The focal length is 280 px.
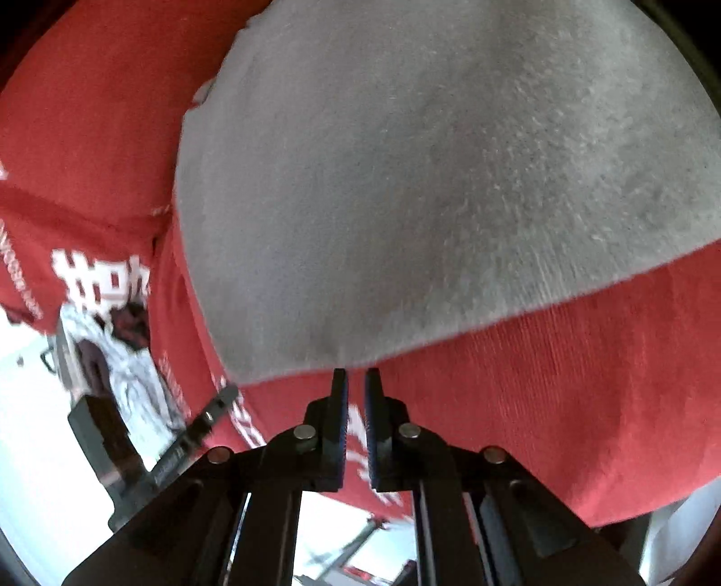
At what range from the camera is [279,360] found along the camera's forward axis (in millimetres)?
152

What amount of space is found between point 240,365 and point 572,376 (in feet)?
0.650

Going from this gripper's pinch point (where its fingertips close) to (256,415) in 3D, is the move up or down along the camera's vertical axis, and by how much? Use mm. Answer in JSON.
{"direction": "down", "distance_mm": 72}

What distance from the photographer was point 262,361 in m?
0.165

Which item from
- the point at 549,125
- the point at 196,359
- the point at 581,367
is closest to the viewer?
the point at 549,125

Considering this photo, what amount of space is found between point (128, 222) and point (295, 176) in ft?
1.458

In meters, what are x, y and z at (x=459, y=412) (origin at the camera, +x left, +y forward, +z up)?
(-0.046, 0.109, -0.045)

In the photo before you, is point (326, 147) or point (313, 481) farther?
point (326, 147)

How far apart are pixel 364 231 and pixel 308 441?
0.073 m

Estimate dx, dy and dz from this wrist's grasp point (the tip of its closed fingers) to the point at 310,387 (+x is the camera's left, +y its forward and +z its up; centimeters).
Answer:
(3.0, 4.6, -1.4)

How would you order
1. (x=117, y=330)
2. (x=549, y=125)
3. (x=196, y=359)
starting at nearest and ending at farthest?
(x=549, y=125), (x=196, y=359), (x=117, y=330)

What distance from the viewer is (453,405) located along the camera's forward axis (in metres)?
0.110

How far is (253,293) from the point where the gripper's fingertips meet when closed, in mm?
77

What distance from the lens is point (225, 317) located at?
0.180 metres

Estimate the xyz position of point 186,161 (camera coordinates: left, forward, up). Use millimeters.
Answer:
(153, 193, 135)

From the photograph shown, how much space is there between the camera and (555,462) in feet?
0.277

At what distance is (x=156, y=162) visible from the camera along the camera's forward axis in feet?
0.884

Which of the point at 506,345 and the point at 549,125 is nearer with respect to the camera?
the point at 549,125

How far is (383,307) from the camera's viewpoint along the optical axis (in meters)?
0.099

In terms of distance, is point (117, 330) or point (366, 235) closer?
point (366, 235)

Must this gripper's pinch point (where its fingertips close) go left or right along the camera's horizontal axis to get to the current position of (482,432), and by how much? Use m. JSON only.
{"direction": "right", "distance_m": 0.055}

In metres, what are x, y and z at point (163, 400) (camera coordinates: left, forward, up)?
(0.571, 0.657, -0.271)

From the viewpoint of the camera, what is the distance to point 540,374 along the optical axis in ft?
0.277

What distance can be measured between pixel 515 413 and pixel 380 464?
0.208 ft

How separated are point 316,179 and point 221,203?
0.274 ft

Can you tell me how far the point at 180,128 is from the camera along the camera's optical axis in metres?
0.243

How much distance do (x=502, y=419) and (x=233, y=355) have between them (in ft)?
0.582
